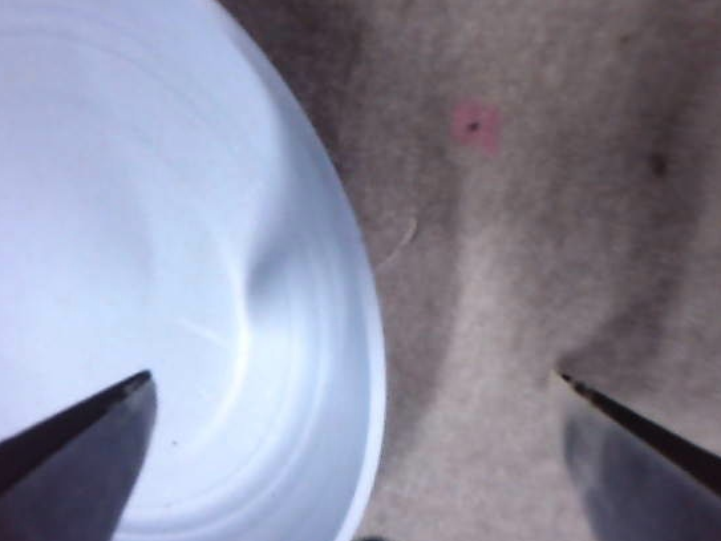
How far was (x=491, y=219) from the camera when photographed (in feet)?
0.442

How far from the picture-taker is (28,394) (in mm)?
192

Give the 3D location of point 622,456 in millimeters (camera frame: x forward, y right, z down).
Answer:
(107, 47, 33)

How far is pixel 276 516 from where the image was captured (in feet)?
0.576

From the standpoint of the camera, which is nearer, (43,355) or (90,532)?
(90,532)

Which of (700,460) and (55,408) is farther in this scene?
(55,408)

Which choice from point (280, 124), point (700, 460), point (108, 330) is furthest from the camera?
point (108, 330)

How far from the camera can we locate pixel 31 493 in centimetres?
8.7

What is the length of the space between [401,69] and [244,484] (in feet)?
0.409

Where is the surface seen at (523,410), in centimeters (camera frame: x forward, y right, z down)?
(14.6, 4.0, 3.4)

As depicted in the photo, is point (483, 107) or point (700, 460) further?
point (483, 107)

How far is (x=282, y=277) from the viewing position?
6.05 inches

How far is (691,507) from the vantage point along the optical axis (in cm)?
9.0

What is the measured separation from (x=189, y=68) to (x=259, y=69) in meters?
0.022

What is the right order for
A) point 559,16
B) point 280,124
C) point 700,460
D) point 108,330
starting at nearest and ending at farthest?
point 700,460 < point 559,16 < point 280,124 < point 108,330

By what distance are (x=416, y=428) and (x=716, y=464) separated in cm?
7.5

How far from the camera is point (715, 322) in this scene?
12.7 cm

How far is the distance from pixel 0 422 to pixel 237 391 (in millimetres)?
92

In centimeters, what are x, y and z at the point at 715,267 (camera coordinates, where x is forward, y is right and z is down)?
(12.4, 7.4, -0.1)

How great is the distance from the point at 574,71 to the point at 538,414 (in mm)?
79

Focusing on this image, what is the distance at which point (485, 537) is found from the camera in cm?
15.9

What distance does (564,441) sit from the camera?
128 millimetres
